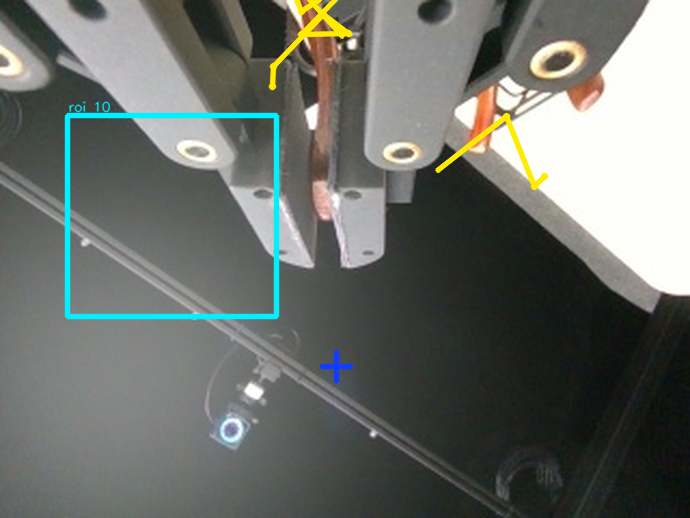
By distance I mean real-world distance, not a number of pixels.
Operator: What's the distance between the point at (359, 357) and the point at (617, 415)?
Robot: 0.84 m.
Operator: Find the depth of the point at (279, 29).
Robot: 1.36 m.
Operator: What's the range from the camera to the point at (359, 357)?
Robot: 1.32 m.
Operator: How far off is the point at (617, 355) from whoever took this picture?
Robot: 1.58 m.
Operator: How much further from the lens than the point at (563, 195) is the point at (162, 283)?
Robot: 0.61 m.
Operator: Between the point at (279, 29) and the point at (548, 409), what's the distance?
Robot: 1.43 m.
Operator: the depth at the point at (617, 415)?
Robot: 1.41 m.
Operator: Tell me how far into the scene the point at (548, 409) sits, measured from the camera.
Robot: 1.48 m.
